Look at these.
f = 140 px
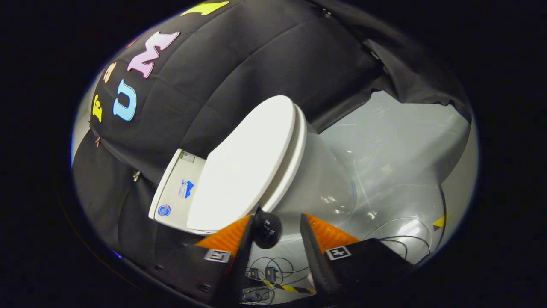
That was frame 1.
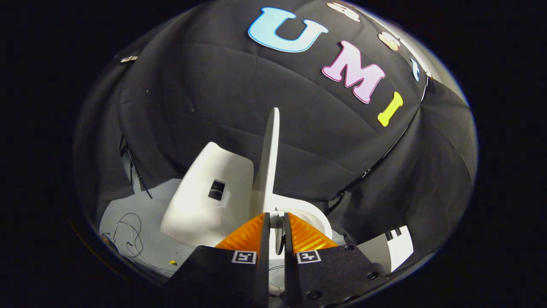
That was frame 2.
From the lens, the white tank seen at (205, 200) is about 28.0cm away.
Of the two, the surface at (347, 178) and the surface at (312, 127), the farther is the surface at (347, 178).
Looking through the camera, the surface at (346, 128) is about 71.4cm away.
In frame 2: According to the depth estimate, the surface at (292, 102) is 57.4cm from the camera.
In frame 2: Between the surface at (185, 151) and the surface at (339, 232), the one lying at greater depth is the surface at (339, 232).
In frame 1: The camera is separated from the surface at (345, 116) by 64.4cm.
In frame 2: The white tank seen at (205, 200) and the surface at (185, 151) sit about 51.3cm from each other.
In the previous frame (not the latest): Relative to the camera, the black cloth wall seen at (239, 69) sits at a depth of 47.2cm.
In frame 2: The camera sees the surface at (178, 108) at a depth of 47.1cm.
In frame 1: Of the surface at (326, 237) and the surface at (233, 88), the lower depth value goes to the surface at (326, 237).
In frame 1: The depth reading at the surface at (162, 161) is 78.2cm.
